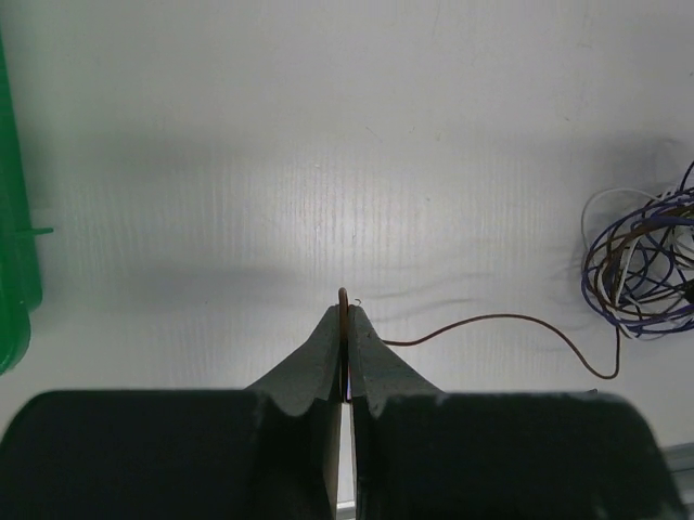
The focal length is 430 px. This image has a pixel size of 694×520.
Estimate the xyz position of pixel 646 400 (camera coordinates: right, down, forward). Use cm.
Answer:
(21.4, 8.9, 27.9)

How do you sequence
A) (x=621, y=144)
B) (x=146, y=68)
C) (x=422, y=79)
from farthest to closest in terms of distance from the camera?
1. (x=621, y=144)
2. (x=422, y=79)
3. (x=146, y=68)

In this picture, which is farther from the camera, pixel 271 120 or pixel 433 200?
pixel 433 200

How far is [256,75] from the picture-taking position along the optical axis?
0.20 meters

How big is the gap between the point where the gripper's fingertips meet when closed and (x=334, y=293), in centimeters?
7.7

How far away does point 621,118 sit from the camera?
24.5cm

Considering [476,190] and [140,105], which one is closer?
[140,105]

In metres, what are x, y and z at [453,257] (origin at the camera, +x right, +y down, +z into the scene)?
(0.068, -0.007, 0.238)

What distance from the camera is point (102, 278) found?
0.20 m

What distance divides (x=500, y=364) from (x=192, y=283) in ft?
0.60

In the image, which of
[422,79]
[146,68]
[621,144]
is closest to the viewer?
[146,68]

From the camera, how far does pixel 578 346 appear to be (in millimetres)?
262

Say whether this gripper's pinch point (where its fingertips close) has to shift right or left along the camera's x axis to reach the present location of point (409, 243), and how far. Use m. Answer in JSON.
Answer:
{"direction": "right", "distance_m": 0.043}

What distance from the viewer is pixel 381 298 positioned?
0.762ft

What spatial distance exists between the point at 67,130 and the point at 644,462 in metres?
0.23

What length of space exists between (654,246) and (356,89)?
0.700ft

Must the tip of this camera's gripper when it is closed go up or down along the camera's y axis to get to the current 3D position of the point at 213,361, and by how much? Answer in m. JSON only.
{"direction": "down", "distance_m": 0.030}

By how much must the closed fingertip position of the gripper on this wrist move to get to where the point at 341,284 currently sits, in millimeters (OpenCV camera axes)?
(5, -9, 78)

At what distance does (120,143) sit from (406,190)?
141 mm

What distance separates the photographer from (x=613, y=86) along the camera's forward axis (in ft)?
0.80

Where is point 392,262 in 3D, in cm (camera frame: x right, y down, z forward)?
(3.1, -0.3, 23.1)

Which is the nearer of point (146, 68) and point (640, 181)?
point (146, 68)

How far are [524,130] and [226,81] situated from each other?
0.16 m

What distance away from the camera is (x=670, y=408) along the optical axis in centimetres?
28.5

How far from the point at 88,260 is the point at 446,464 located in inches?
8.36

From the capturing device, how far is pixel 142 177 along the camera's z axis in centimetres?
20.1

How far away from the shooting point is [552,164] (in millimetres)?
241
